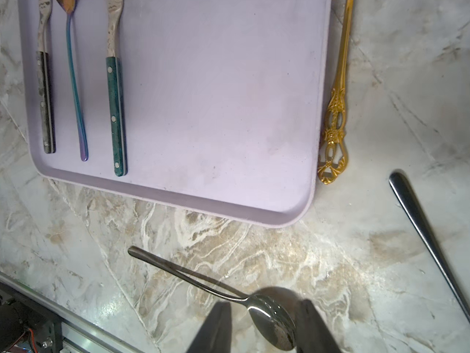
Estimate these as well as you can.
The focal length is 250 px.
Input: Relative move from jaws to the gold fork at <326, 173>? A rough figure will do. Say it as you would aloud.
Output: right forty-seven millimetres, then up three millimetres, then forward one hundred seven millimetres
Input: Calculate the gripper-frame translation, excluding approach, that aligns the gripper with the teal handle at <112, 61>. A rough figure will do. Say it as you would aloud.
Output: left one hundred fifty-seven millimetres, then up seventy millimetres
Input: How far does the TCP still need to travel forward to reach the level of the teal handle at <112, 61>? A rough figure will do. Say it as you would aloud.
Output: two hundred seven millimetres
